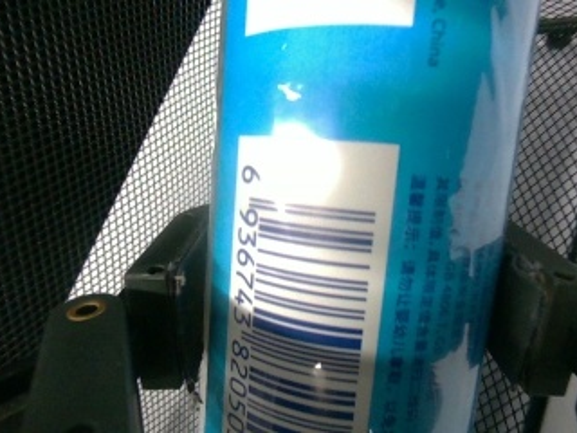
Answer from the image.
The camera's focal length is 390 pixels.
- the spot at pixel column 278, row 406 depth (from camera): 7 cm
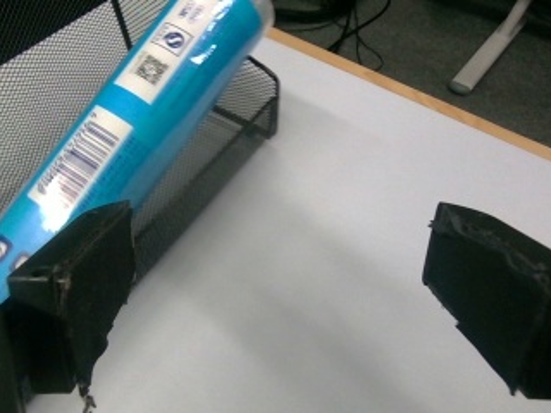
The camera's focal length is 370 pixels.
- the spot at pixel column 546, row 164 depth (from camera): 34 cm
